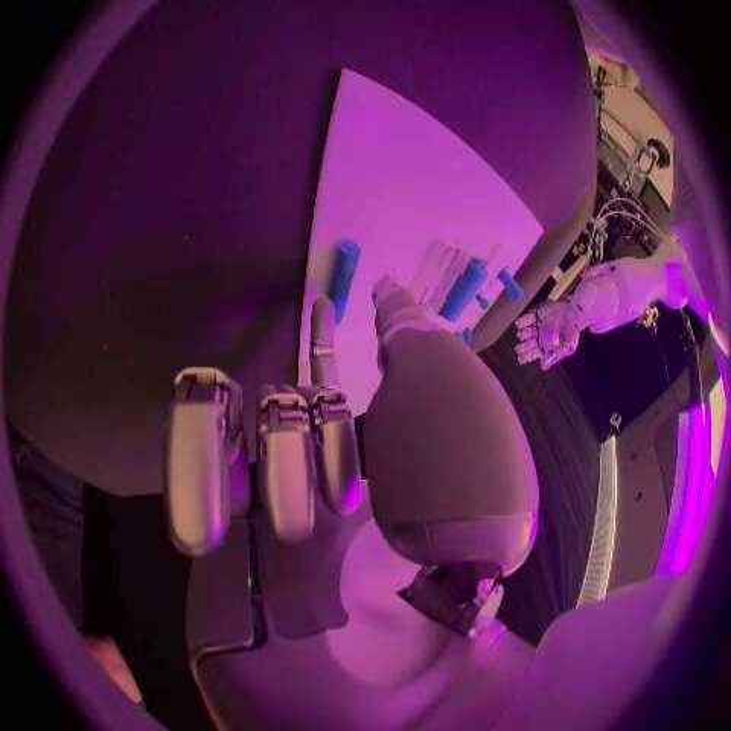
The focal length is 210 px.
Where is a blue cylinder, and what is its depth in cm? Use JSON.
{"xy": [471, 280], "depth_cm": 17.7}
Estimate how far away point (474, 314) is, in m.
0.334
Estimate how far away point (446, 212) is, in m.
0.141
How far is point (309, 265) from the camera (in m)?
0.123
